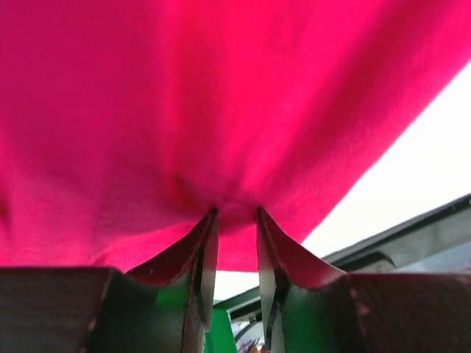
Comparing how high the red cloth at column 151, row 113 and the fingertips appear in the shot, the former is higher.
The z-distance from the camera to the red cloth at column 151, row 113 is 102 millimetres.
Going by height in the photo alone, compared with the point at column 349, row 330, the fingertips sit higher.
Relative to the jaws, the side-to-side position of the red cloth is 30 millimetres left.
